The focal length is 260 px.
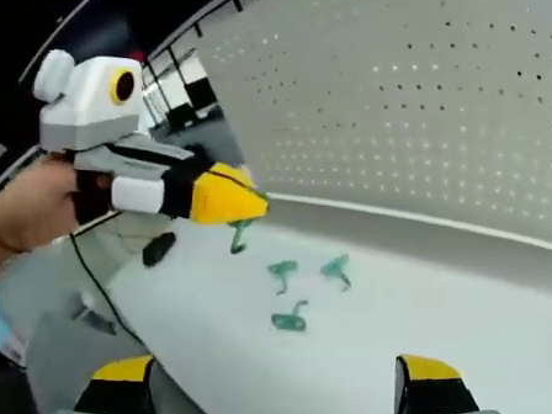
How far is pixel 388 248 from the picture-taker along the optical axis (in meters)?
0.34

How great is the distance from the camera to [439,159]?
29.1 cm

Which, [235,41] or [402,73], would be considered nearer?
[402,73]

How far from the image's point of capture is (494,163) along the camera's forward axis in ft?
0.78

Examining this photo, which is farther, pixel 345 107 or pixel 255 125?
pixel 255 125

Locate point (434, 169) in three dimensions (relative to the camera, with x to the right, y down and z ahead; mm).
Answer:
(212, -57, 305)

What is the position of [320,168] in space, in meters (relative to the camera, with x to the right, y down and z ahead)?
(0.076, -0.067, 0.438)

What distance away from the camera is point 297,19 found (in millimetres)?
289

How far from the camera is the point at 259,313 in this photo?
322 mm

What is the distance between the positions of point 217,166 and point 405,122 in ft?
0.82

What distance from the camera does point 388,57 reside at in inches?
10.07

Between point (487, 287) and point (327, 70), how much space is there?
0.34 metres

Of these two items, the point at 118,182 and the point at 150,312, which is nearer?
the point at 118,182

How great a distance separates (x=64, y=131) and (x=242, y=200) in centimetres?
12.8

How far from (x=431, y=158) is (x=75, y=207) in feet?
1.29

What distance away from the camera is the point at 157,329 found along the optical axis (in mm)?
351

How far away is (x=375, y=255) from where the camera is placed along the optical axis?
0.34m

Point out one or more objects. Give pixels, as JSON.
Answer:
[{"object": "small green plastic hook", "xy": [239, 235]}]
